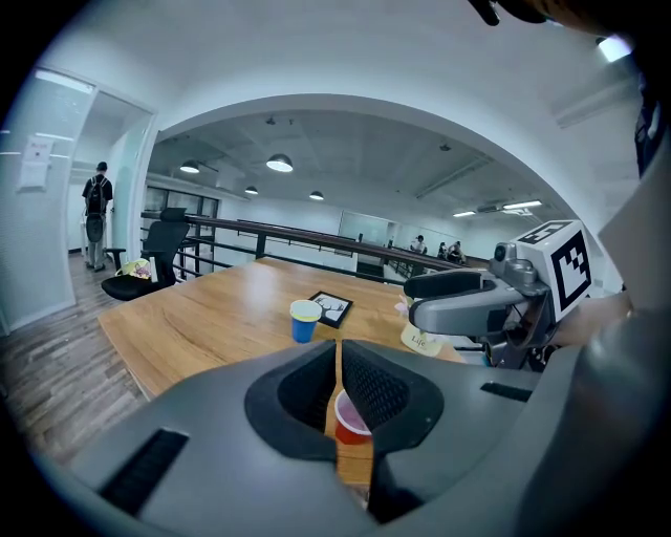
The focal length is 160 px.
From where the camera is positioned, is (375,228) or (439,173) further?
(375,228)

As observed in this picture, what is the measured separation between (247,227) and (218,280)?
78.2 cm

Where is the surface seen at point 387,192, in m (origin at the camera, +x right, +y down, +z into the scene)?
(1.910, -2.792, 5.502)

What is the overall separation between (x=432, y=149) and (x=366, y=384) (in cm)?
470.0

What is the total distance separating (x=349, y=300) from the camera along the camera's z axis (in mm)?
649

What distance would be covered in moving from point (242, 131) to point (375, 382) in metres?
5.220

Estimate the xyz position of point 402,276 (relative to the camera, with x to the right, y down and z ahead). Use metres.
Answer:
(2.026, 0.317, 4.689)

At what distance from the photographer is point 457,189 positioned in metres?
4.148

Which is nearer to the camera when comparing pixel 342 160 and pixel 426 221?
pixel 342 160

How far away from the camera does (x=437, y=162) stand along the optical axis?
3367 mm

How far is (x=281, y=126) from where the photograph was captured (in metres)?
2.973

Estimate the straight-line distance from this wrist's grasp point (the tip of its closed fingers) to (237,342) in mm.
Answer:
328

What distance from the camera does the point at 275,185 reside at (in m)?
5.561

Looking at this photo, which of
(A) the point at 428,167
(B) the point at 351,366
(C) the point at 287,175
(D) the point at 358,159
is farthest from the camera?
(C) the point at 287,175

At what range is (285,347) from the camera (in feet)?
1.102

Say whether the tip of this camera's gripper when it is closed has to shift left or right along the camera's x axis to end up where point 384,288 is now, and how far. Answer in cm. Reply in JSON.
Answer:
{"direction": "right", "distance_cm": 28.7}

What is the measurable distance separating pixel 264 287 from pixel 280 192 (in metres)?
6.170

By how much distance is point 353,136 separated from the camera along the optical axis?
327.8cm

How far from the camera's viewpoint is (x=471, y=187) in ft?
12.075

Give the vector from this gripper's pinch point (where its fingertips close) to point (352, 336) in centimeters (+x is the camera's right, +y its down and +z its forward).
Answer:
(3.9, 15.1, 32.6)

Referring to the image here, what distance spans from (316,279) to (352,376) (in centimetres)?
77.7

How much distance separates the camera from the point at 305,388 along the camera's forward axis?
0.069 m

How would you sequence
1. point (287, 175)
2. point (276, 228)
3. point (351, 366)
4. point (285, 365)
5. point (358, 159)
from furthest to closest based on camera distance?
point (287, 175) → point (358, 159) → point (276, 228) → point (351, 366) → point (285, 365)

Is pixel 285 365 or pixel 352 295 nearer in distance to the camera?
pixel 285 365

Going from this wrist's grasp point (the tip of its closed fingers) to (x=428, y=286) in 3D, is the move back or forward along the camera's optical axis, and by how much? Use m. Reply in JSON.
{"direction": "forward", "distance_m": 0.083}

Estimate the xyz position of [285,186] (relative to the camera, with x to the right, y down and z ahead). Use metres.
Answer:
(-1.980, -3.108, 5.584)

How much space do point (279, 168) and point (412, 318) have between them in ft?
11.557
